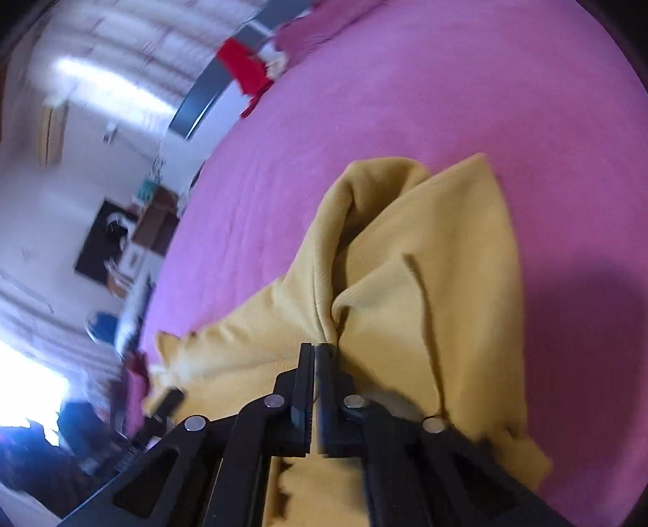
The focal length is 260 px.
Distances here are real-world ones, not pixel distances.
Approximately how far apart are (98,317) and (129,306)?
39.7 cm

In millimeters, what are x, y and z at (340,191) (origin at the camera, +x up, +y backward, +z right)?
(35, -119, 8)

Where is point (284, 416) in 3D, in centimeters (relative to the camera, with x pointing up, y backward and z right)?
(-4.9, -7.1, -1.3)

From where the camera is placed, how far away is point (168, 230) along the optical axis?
1992 mm

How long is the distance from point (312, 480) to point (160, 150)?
2255mm

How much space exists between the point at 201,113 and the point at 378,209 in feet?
6.140

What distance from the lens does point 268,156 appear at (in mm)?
323

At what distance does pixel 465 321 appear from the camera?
8.2cm

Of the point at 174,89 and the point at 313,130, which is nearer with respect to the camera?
the point at 313,130

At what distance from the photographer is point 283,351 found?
0.454 ft

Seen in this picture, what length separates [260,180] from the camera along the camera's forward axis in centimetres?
29.6

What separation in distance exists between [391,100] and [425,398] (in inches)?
7.90

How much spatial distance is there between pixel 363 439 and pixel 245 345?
0.121 metres

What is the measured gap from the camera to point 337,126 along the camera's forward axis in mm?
211

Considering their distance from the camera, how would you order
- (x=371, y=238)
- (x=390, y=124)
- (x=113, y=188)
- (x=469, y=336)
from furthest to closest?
(x=113, y=188) > (x=390, y=124) > (x=371, y=238) > (x=469, y=336)

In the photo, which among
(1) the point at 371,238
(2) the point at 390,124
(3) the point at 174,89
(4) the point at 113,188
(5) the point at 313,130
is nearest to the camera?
(1) the point at 371,238

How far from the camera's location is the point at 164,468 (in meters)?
0.042

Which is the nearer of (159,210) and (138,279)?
(138,279)

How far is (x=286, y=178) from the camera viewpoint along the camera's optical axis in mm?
237

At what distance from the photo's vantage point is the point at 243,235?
0.834 feet

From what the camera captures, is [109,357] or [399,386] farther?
[109,357]

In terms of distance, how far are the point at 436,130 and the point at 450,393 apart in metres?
0.133

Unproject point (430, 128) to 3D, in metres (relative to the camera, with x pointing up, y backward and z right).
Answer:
(0.080, -0.125, 0.063)
